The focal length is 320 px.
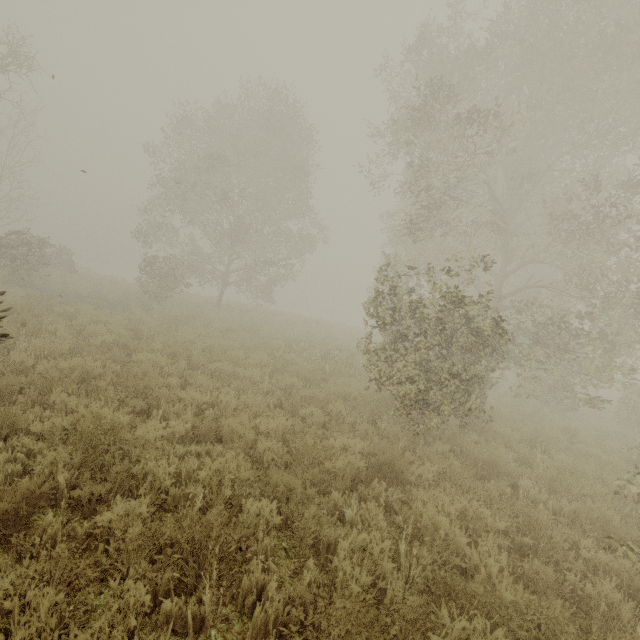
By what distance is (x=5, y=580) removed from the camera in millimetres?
2240

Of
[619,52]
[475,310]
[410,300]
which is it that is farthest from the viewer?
[619,52]

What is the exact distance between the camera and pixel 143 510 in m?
3.14

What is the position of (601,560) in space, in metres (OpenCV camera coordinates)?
(3.35, 2.86, 3.81)

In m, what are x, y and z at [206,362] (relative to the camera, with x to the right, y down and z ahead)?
(-3.25, 1.22, 9.17)

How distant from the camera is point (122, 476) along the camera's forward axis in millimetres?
3617

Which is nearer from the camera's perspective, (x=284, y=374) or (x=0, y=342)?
(x=0, y=342)

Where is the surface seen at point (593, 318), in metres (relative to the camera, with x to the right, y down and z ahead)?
(7.47, -0.04, 8.73)

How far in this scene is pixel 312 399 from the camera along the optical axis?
25.0 feet

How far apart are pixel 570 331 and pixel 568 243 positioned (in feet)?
12.6

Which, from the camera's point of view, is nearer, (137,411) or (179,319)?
(137,411)

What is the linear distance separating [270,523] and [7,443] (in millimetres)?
3283

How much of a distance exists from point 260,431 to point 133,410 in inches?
91.5

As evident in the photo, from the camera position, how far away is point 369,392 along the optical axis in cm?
915

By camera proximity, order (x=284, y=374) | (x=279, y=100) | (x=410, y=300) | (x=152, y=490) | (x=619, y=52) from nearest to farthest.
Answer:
(x=152, y=490) → (x=410, y=300) → (x=284, y=374) → (x=619, y=52) → (x=279, y=100)

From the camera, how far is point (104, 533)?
9.94ft

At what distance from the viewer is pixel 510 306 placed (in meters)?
14.5

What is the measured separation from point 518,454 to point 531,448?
5.07 ft

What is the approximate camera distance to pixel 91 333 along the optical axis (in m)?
9.14

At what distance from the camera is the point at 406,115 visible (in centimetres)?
1518

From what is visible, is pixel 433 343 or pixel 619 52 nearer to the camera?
pixel 433 343

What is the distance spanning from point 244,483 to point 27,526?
211 cm
